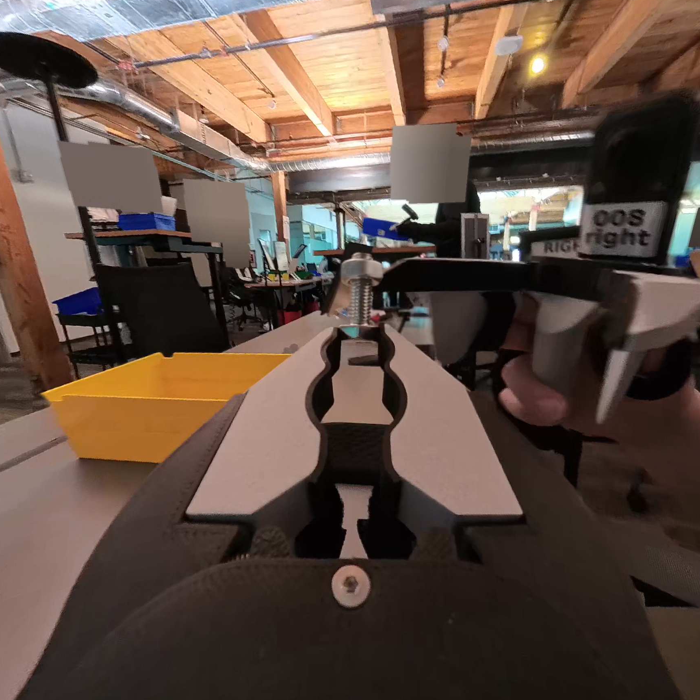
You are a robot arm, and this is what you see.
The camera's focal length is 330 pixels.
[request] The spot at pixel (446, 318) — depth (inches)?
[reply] 6.9 in
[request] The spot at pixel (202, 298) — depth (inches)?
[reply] 55.3 in
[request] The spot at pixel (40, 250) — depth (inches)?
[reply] 166.8 in
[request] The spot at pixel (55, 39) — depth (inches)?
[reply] 137.4 in
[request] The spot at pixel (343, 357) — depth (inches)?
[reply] 41.4 in
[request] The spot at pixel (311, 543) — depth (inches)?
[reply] 11.8 in
